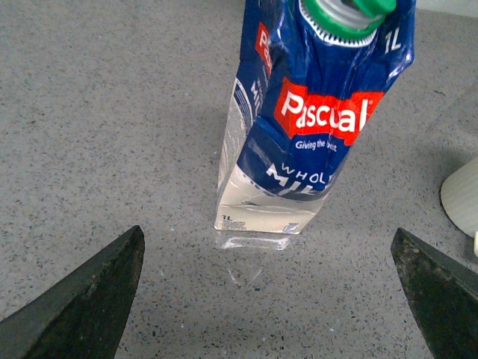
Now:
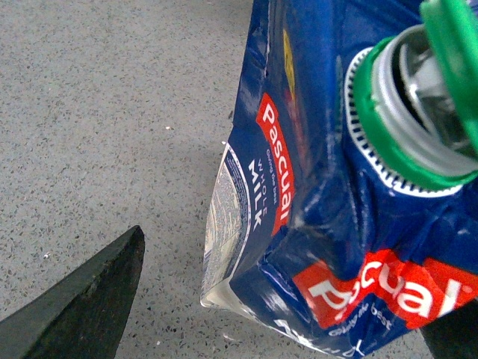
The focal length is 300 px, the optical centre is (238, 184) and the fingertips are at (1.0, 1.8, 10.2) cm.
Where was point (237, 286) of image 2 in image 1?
[242, 158]
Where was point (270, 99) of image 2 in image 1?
[263, 25]
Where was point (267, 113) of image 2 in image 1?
[262, 38]
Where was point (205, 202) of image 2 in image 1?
[217, 151]
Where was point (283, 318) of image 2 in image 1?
[271, 163]
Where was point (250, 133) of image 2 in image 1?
[251, 62]
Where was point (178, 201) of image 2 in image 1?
[196, 150]
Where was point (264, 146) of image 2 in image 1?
[260, 66]
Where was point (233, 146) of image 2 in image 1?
[240, 78]
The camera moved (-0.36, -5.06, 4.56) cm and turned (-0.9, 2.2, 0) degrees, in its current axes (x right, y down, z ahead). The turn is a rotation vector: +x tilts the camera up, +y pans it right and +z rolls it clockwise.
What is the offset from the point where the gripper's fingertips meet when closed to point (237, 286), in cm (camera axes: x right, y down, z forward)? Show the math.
Same point in image 1: (242, 158)
Lens distortion: small
Without the rotation = (242, 158) rotated by (0.9, -2.2, 0) degrees = (230, 153)
Parallax in y = 153 - 286 = -133 px
Pixels from centre = 153 - 184 = -31 px
Depth = (focal length × move down - pixels from centre × move ahead) / parallax = (300 × (-5.06) - (-31) × 4.56) / (-133) = (-1518 - (-141.36)) / (-133) = -1376.64 / (-133) = 10.4 cm
Right of the camera = (x - centre x) × depth / focal length = (237 - 238) × 10.4 / 300 = 0.0 cm
Down from the camera = (y - centre y) × depth / focal length = (286 - 184) × 10.4 / 300 = 3.5 cm
From the fingertips = (right, down, depth) - fingertips = (0.0, 3.5, 10.4) - (1.0, 1.8, 10.2) = (-1.0, 1.7, 0.2) cm
Between the fingers? maybe
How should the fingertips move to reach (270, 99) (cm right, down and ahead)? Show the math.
Same point in image 1: (263, 25)
Lens distortion: small
Without the rotation = (263, 25) rotated by (0.9, -2.2, 0) degrees = (252, 19)
Parallax in y = 19 - 99 = -80 px
Pixels from centre = 19 - 184 = -165 px
Depth = (focal length × move down - pixels from centre × move ahead) / parallax = (300 × (-5.06) - (-165) × 4.56) / (-80) = (-1518 - (-752.4)) / (-80) = -765.6 / (-80) = 9.6 cm
Right of the camera = (x - centre x) × depth / focal length = (270 - 238) × 9.6 / 300 = 1.0 cm
Down from the camera = (y - centre y) × depth / focal length = (99 - 184) × 9.6 / 300 = -2.7 cm
From the fingertips = (right, down, depth) - fingertips = (1.0, -2.7, 9.6) - (1.0, 1.8, 10.2) = (0.0, -4.5, -0.6) cm
Between the fingers? no
